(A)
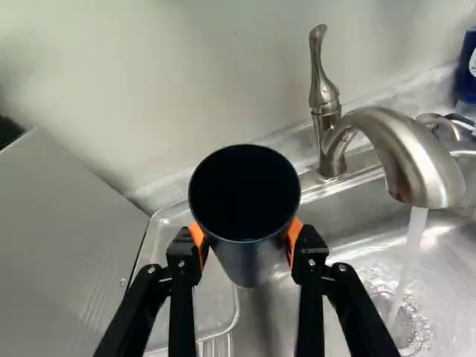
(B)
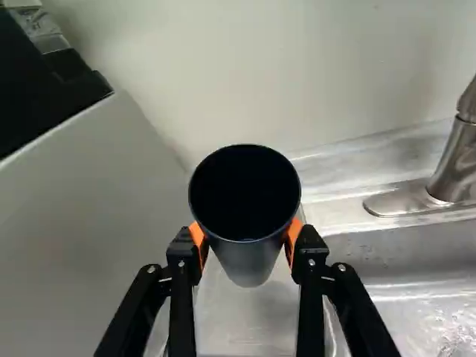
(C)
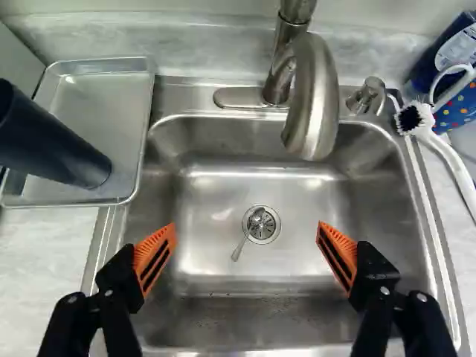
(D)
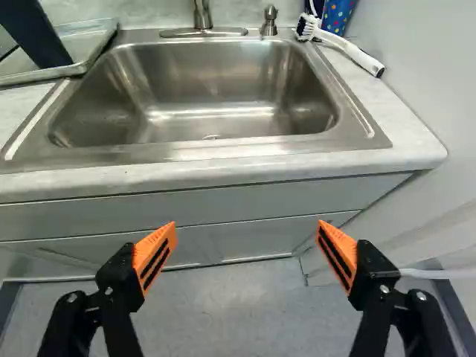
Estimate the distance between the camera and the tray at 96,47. About 16.2 inches.
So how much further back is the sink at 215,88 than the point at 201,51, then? Around 3.2 inches, I think.
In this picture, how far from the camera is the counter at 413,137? It's roughly 11.7 inches from the lens.
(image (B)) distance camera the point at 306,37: It's 10.6 inches away.
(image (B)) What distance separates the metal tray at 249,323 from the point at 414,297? They're about 15.0 inches apart.
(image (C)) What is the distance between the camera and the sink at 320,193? Close to 22.0 inches.
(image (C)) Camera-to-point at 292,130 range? Roughly 6.5 inches.
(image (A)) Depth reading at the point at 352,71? Somewhere near 14.4 inches.
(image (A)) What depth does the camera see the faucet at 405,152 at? Looks like 5.7 inches.
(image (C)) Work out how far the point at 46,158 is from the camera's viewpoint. It's roughly 8.4 inches from the lens.
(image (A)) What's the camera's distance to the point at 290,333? Roughly 15.5 inches.
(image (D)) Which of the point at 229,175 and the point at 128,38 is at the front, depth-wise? Going with the point at 229,175.
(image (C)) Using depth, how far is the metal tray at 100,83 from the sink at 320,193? Around 24.9 inches, point to point.
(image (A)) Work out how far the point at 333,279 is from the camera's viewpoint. Looks like 4.5 inches.
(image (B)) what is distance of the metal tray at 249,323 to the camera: Roughly 10.8 inches from the viewpoint.
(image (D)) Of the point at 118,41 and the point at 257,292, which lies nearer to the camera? Should be the point at 118,41.
